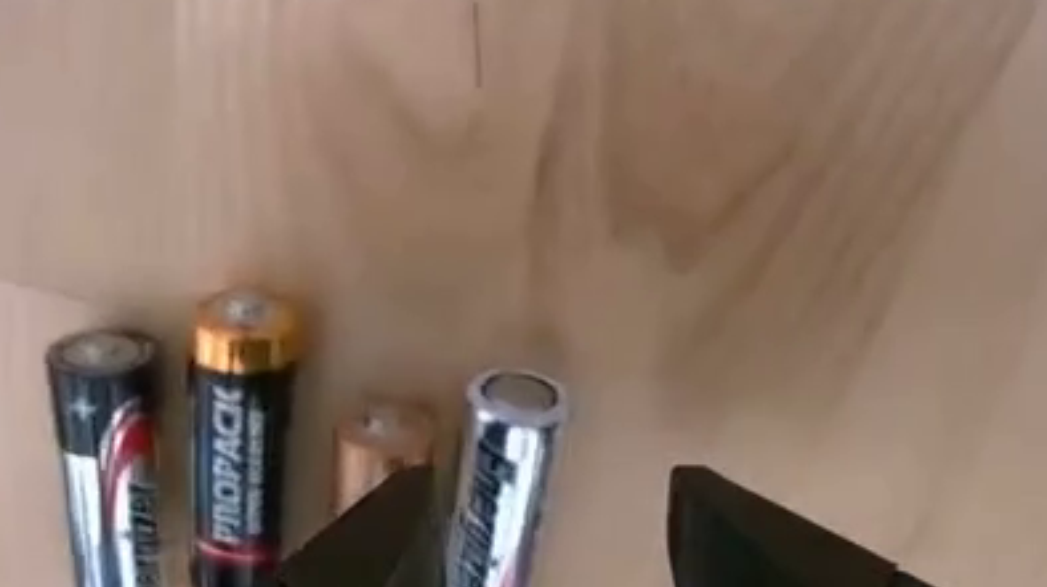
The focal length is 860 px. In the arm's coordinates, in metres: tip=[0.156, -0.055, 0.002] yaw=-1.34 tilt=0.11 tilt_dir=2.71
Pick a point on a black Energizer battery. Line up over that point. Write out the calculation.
Black Energizer battery: at (104, 365)
Going straight down, the gripper lands at: (553, 455)
Gap right in the picture ≈ -0.059 m
Gap up in the picture ≈ 0.017 m
Picture right, in the arm's axes = (cos(yaw), sin(yaw)) = (cos(-1.34), sin(-1.34)) = (0.229, -0.973)
Picture up, in the arm's axes = (-sin(yaw), cos(yaw)) = (0.973, 0.229)
Move = gap right × picture right + gap up × picture up = -0.059 × (0.229, -0.973) + 0.017 × (0.973, 0.229) = (0.003, 0.061) m
New position = tip + move = (0.156, -0.055) + (0.003, 0.061) = (0.159, 0.006) m
Distance to move = √(0.003² + 0.061²) = 0.061 m
Lined up before moving (within 0.02 m)? 0.061 ≥ 0.02, so no
